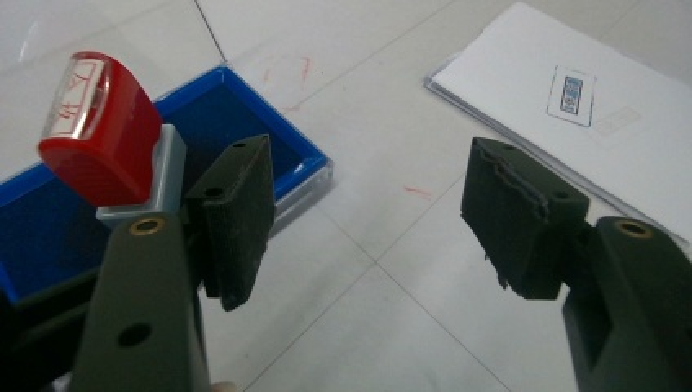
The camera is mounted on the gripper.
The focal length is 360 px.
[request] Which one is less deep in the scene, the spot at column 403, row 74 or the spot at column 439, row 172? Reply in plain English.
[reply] Should be the spot at column 439, row 172.
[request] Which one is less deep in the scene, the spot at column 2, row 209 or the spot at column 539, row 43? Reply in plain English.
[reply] Should be the spot at column 2, row 209.
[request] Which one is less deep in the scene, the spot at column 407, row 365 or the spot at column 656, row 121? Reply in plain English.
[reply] Should be the spot at column 407, row 365.
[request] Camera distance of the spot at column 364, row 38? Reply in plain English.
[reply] Around 227 millimetres.
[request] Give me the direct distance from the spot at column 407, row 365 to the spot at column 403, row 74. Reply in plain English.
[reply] Somewhere around 158 millimetres.
